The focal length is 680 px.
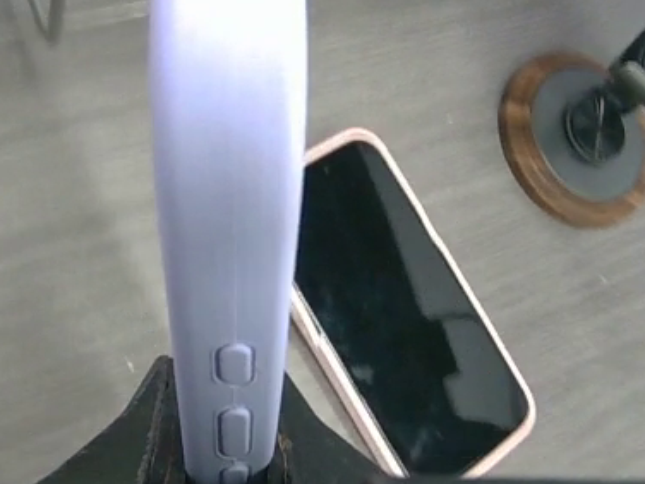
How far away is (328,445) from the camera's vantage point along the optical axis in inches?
3.71

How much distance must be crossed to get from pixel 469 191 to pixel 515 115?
0.047m

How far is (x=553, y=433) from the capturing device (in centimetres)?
31.6

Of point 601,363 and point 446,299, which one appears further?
point 601,363

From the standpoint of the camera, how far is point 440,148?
0.330m

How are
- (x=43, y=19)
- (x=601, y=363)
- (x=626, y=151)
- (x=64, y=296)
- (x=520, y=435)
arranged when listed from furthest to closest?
(x=626, y=151) → (x=601, y=363) → (x=520, y=435) → (x=43, y=19) → (x=64, y=296)

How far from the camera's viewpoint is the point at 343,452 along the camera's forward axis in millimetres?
93

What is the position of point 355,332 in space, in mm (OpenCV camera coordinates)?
(13, 37, 275)

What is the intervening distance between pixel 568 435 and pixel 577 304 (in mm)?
63

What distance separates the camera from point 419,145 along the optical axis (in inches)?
12.83

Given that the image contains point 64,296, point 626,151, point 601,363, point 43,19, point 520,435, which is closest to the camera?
point 64,296

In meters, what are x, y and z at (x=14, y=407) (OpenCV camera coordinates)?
(-0.108, 0.058, 0.222)

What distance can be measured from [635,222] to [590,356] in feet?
0.264

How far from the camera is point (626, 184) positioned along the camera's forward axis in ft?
1.183

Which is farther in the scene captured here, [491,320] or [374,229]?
[491,320]

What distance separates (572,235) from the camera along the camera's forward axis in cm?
35.1

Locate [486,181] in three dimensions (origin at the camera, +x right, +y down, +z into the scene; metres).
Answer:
(0.077, -0.028, 0.337)

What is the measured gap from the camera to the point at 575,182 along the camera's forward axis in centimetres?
34.7

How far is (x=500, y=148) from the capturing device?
0.346 metres

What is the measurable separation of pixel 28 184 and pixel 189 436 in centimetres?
19.4

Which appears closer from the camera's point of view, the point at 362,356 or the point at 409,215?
the point at 362,356

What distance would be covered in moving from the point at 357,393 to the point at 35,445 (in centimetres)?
12.4

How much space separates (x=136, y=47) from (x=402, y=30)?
0.431 ft
